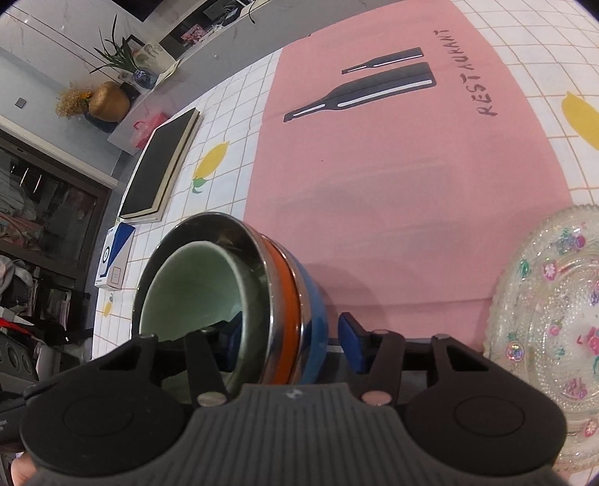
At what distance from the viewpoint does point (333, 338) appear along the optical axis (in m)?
0.183

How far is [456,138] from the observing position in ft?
0.580

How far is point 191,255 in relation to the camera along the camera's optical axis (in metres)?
0.135

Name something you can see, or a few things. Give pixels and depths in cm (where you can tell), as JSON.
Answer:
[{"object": "flowered glass plate", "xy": [542, 318]}, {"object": "blue bowl", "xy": [314, 299], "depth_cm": 13.1}]

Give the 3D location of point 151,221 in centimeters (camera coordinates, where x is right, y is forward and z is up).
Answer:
(-22.2, 39.0, 4.7)

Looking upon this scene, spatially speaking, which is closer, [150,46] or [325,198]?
[325,198]

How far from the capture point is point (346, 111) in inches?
9.71

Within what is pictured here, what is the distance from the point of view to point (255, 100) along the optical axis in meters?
0.349

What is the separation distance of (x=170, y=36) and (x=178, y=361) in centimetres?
195.1

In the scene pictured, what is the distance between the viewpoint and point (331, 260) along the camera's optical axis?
8.09 inches

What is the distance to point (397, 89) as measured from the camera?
0.221 metres

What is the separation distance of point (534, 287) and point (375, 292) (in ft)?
0.342

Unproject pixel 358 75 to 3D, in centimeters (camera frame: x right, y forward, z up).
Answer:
(6.8, 25.6, 19.2)

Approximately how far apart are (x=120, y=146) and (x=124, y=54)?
0.857 metres

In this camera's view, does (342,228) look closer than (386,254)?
No

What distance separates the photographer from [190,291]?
148mm

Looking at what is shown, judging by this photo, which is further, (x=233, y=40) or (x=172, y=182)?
(x=233, y=40)

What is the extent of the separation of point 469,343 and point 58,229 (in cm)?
285.1
